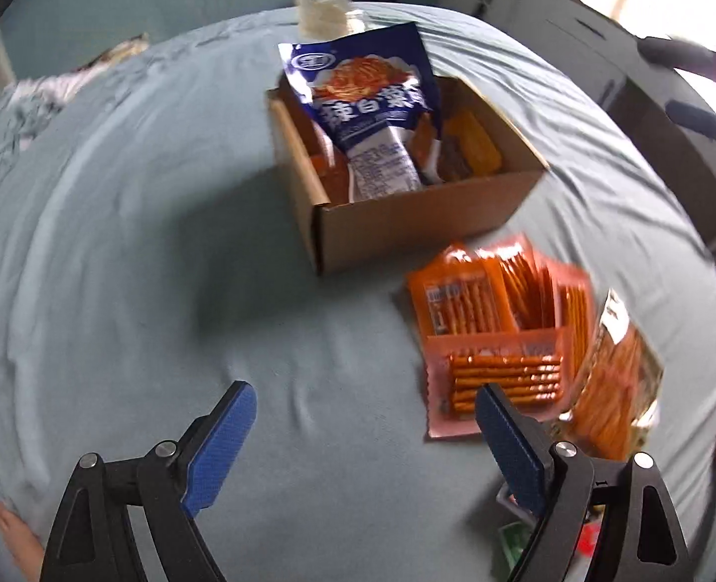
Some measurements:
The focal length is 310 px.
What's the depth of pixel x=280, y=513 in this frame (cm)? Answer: Close to 14.2 centimetres.
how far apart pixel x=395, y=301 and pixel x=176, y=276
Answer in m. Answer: Close to 0.160 metres.
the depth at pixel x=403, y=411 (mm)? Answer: 175 millimetres.
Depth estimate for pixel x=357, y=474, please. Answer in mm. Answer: Depth: 157 millimetres.
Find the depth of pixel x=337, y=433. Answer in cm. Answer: Somewhere near 16.7 centimetres.
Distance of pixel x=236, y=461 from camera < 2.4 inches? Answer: no
